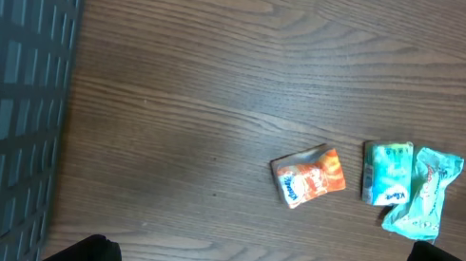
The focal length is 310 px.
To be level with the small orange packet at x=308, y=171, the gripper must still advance 223 millimetres.
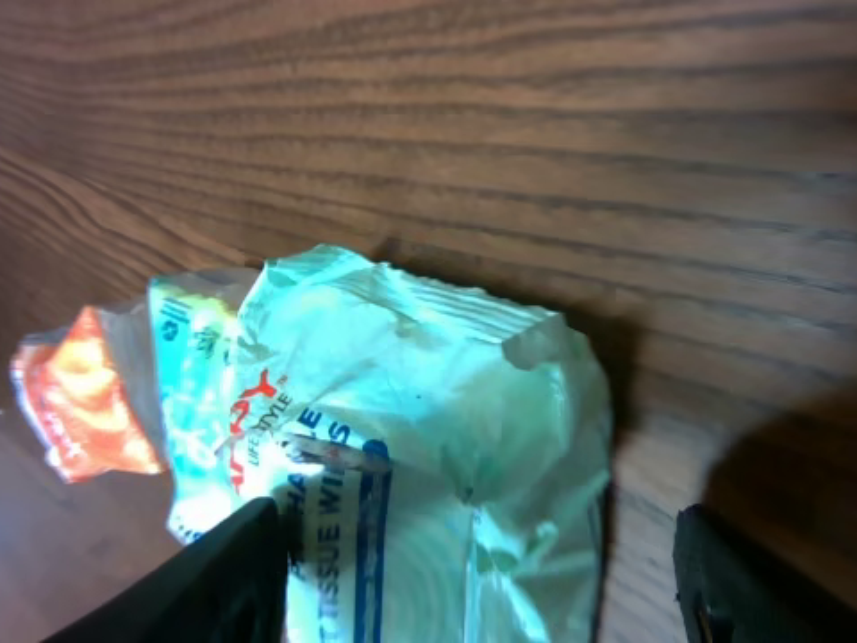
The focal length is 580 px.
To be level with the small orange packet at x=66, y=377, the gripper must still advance 71 millimetres.
